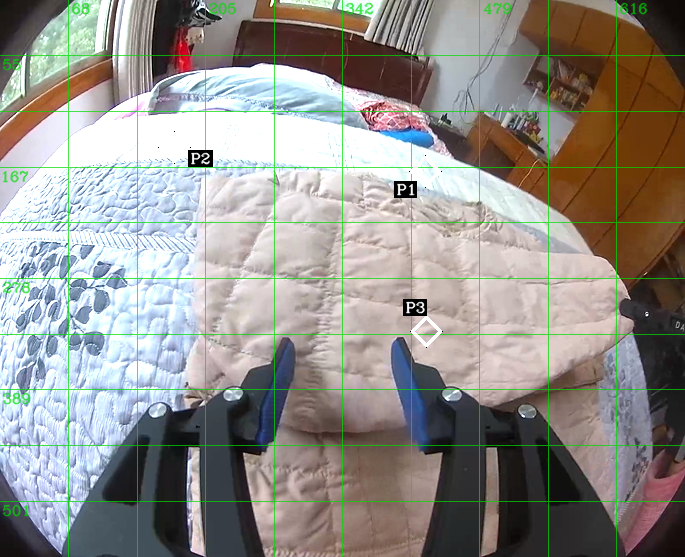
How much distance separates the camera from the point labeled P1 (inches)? 16.1 inches.
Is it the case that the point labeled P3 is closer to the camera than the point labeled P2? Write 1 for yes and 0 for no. 1
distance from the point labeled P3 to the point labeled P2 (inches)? 15.4 inches.
